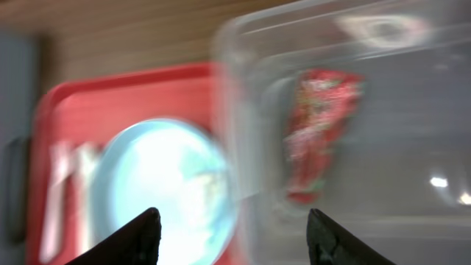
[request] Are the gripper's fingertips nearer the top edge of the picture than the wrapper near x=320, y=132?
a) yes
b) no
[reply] b
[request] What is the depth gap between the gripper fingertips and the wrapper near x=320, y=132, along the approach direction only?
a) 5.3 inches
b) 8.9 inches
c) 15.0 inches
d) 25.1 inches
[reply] a
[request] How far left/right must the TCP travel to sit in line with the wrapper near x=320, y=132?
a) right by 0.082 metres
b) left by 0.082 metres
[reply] a
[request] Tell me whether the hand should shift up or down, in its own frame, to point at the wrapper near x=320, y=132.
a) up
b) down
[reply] b
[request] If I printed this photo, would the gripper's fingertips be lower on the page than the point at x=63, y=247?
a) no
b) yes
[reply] a
